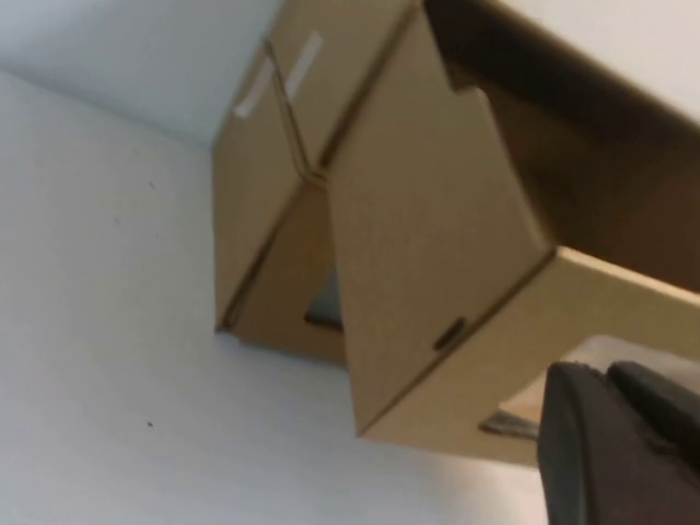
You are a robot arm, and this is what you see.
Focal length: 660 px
Nearer to camera: point column 147, row 487, or point column 319, row 302?

point column 147, row 487

Which is closer to the camera if you compare point column 633, row 238 and point column 407, row 109?

point column 407, row 109

From this vantage point, how far off is point column 548, row 459?

approx. 11.3 cm

Work out which of point column 81, row 244 and point column 263, row 30 is closer to the camera.

point column 81, row 244

What is the true 3D distance from point column 548, row 459 to point column 407, row 109?

approx. 25.5 cm

What distance separates point column 633, row 238 from point column 263, row 30?

approx. 41.2 cm

